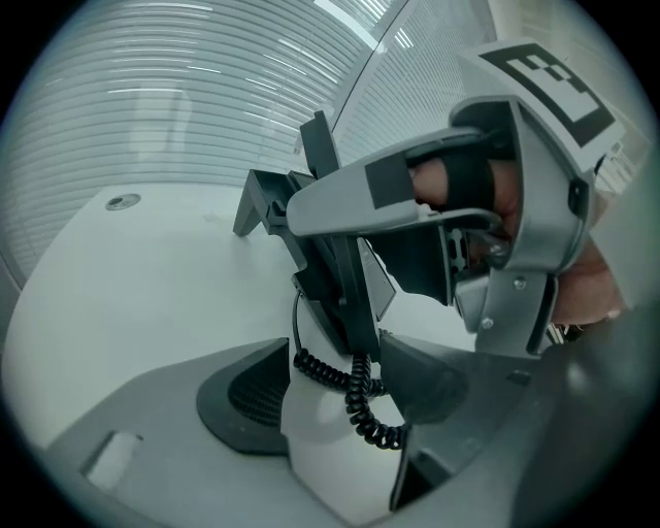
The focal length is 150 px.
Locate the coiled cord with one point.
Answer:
(372, 427)

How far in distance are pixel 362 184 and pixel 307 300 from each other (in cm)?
9.9

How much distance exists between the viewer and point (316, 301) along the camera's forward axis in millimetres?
128

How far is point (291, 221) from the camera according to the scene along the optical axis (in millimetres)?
110

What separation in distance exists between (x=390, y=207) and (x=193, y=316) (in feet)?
0.56

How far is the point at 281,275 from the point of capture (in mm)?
176

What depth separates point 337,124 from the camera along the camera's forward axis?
0.33 m

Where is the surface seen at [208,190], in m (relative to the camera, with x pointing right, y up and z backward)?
(-0.253, 0.151, -0.256)

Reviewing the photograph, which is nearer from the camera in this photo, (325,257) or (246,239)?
(325,257)

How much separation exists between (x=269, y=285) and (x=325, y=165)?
127 millimetres

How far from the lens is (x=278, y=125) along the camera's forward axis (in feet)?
0.96

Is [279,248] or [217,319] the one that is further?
[279,248]

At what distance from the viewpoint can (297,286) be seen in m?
0.13

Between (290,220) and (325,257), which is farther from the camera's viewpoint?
(325,257)

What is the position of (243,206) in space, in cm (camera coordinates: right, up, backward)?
(-10.0, 6.5, -15.9)

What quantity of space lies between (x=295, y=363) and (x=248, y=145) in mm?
434

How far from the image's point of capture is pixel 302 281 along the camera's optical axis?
131 millimetres

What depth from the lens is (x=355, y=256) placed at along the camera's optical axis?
11.6cm
